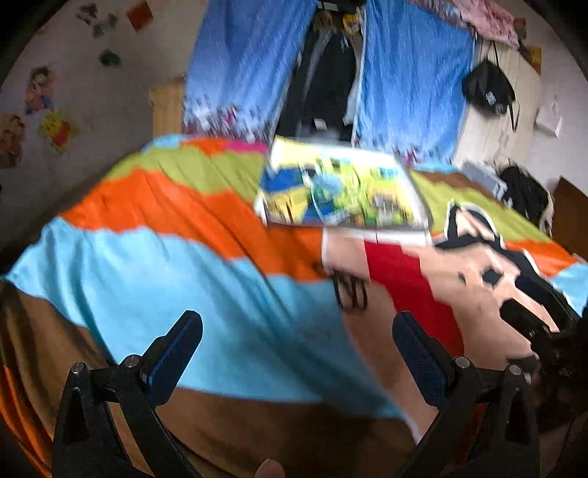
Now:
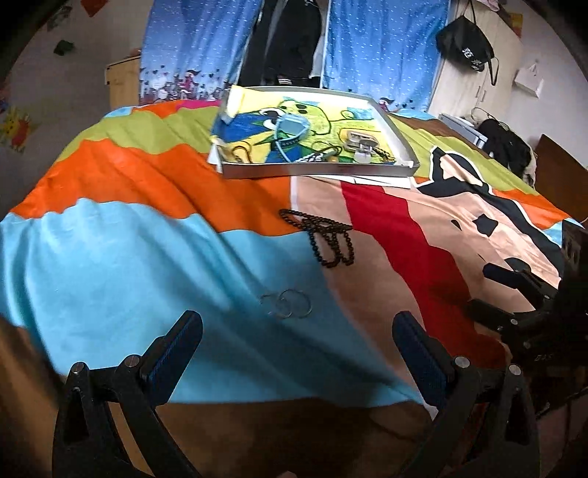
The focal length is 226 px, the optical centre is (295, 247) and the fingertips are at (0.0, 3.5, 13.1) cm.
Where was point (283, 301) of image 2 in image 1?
[311, 336]
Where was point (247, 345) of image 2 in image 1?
[281, 361]
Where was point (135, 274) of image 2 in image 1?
[199, 302]
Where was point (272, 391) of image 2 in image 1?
[292, 394]
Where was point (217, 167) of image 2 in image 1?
[263, 219]
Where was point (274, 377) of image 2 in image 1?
[295, 384]
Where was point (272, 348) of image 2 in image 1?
[298, 366]
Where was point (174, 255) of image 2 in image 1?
[231, 292]
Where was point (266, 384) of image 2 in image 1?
[289, 389]
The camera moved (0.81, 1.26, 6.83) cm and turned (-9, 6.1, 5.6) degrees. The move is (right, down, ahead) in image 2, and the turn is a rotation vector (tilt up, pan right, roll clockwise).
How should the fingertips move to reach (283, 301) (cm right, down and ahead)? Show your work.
In image 1: (311, 336)
Lens distortion: small
Corrected for the turn = (311, 336) rotated by (9, -6.1, -5.6) degrees = (293, 296)
Disparity in x = 293 - 283 = 10 px
Pixels from centre = 293 - 295 = -2 px
Depth = (focal length * move right - pixels from centre * move ahead) / disparity = (226 * 0.81 - (-2) * 6.83) / 10 = (183.06 - (-13.66)) / 10 = 196.72 / 10 = 19.7 cm
Right of the camera = (x - centre x) * depth / focal length = (283 - 295) * 19.7 / 226 = -1.0 cm
Down from the camera = (y - centre y) * depth / focal length = (301 - 247) * 19.7 / 226 = 4.7 cm
Offset = (right, down, depth) - fingertips = (-1.0, 4.7, 19.7) - (0.0, 3.5, 13.1) = (-1.0, 1.2, 6.6) cm
Would closing now pinch that exact spot? no
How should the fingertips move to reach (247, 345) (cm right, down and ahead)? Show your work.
In image 1: (281, 361)
Lens distortion: too large to triangulate
Estimated depth: about 14.9 cm
Right of the camera: about -3.4 cm
Down from the camera: about 7.0 cm
Offset = (right, down, depth) - fingertips = (-3.4, 7.0, 14.9) - (0.0, 3.5, 13.1) = (-3.4, 3.5, 1.8) cm
Would closing now pinch that exact spot? no
